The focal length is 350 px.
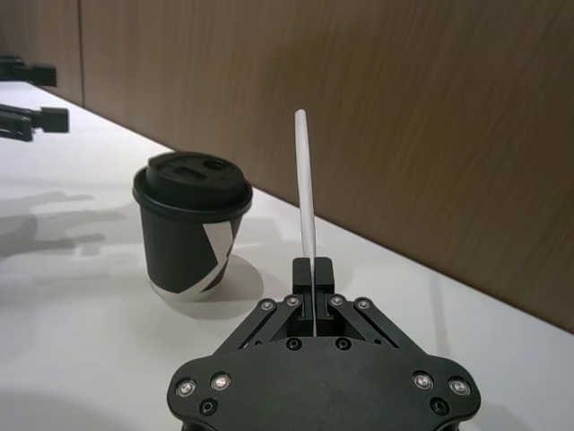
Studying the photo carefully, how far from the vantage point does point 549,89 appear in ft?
1.046

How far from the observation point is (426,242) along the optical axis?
419mm

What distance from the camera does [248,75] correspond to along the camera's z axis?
466 mm

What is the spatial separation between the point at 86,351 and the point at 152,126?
0.434m

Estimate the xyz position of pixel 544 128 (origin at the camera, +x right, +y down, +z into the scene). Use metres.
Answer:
(0.242, -0.081, 0.329)

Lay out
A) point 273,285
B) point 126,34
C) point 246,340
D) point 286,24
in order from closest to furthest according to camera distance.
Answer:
point 246,340
point 273,285
point 286,24
point 126,34

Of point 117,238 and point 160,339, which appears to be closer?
point 160,339

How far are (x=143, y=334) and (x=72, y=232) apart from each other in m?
0.156

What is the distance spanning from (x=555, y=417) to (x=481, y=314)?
0.112 m

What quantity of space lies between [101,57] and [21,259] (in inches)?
17.39

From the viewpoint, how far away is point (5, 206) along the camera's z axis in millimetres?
366

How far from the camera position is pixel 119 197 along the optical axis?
426 mm

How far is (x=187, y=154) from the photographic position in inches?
11.57

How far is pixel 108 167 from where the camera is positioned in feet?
1.603

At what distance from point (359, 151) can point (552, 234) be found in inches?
8.58

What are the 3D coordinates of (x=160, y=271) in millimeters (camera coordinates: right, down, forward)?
(-102, 45, 280)

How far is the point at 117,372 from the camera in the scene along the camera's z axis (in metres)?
0.235

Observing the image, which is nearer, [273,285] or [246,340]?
[246,340]

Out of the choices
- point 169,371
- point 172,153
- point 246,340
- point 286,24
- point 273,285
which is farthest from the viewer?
point 286,24

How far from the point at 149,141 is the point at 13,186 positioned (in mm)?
231

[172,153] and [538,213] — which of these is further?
[538,213]

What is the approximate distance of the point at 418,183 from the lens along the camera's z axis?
0.401 metres

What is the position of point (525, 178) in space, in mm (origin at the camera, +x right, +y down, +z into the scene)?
(237, -37, 349)
